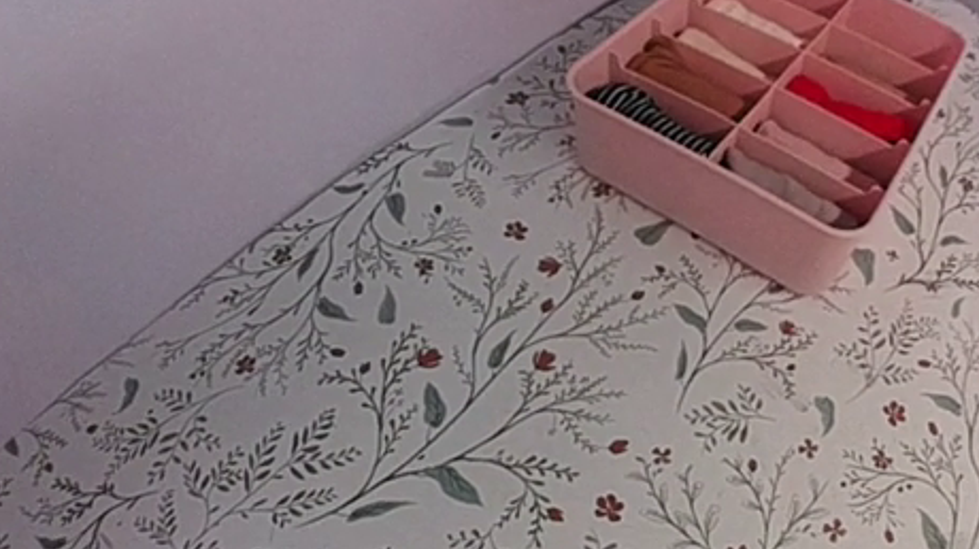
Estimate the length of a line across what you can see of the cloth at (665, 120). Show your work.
Real size ≈ 9.2 cm
Opposite edges: (600, 85), (713, 145)
Size in pixels = sqrt((713 - 600)^2 + (145 - 85)^2) = 128 px
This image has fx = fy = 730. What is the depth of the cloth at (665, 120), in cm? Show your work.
Depth = focal length * real size / size in pixels = 730 * 9.2 / 128 = 52.5 cm
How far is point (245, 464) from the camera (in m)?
0.416
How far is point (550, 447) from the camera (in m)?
0.426
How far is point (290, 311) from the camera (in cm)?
48.4
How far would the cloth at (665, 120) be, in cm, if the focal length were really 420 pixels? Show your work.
Depth = focal length * real size / size in pixels = 420 * 9.2 / 128 = 30.2 cm
